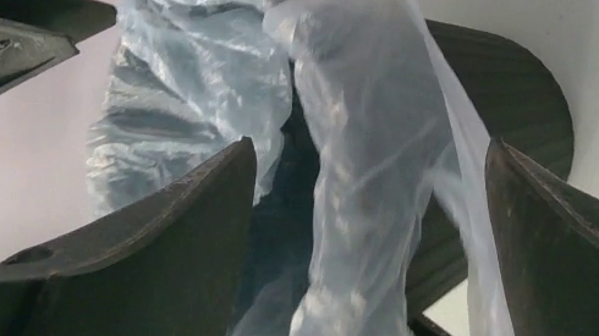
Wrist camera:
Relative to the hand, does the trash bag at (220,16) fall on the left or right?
Left.

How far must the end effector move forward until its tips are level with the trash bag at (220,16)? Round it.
13 centimetres.

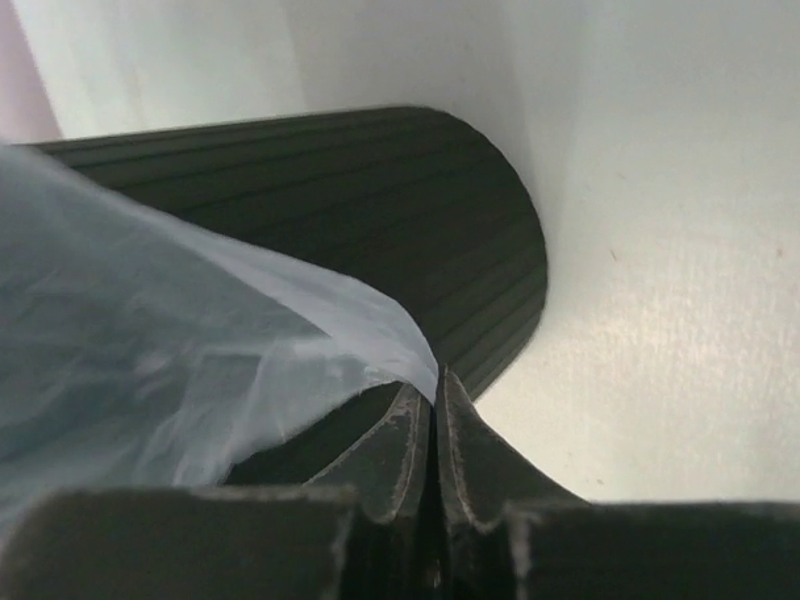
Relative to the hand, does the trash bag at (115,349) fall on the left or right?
Left.

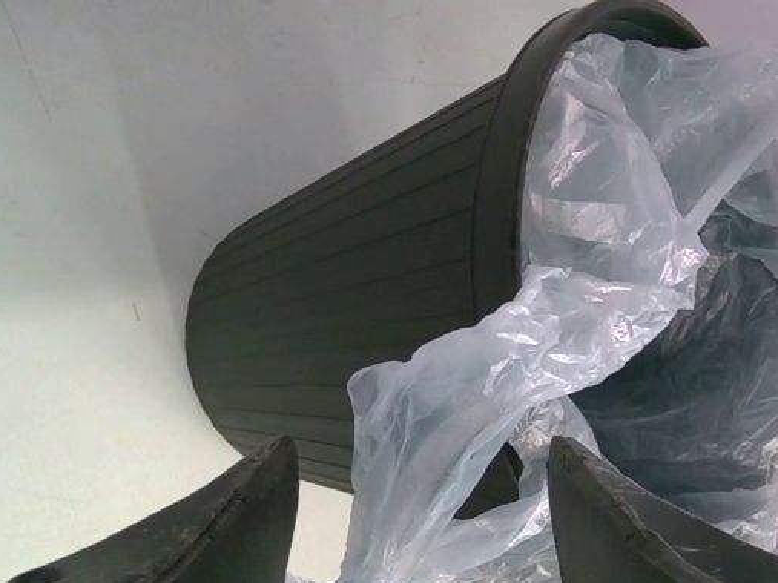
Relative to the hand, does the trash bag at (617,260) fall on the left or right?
Right.

